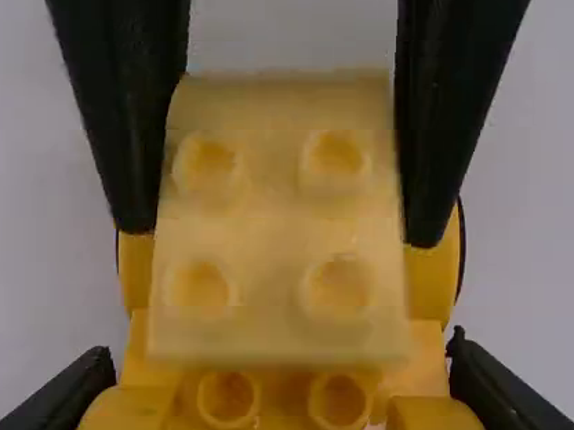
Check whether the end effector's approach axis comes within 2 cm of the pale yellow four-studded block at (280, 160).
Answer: no
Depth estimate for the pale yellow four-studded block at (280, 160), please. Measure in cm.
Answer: 8.0 cm
